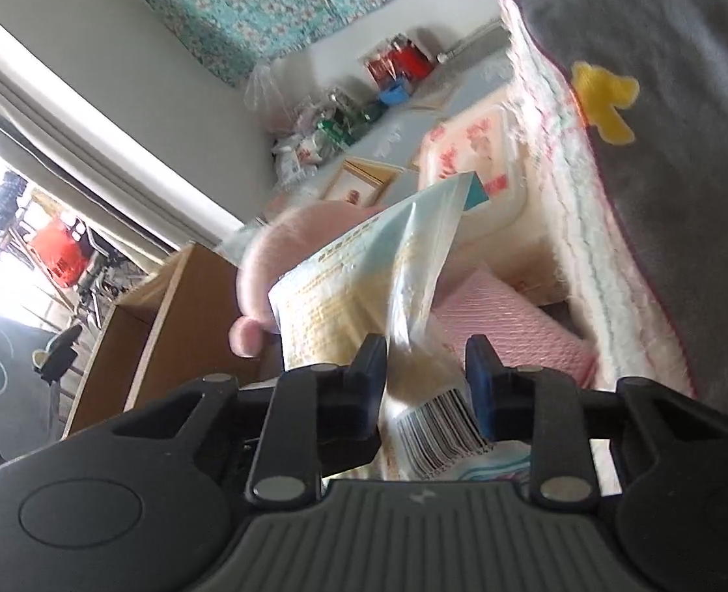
which farther point (443, 589) or point (254, 171): point (254, 171)
camera-to-point (99, 103) distance (meters): 1.5
point (616, 320) depth (meters): 0.2
point (443, 589) to point (187, 176) straight line (meters): 1.9
